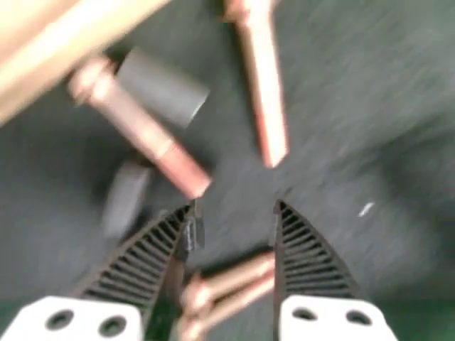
The black sleeve — depth?
1. 3.3 inches 2. 1.4 inches 3. 2.1 inches 4. 5.0 inches
4.
I'm curious how wide the black sleeve is.
1. 1.2 inches 2. 2.8 inches 3. 0.8 inches 4. 1.8 inches
3.
how long is the thing, the black sleeve
1. 2.0 inches 2. 1.4 inches 3. 3.0 inches
2.
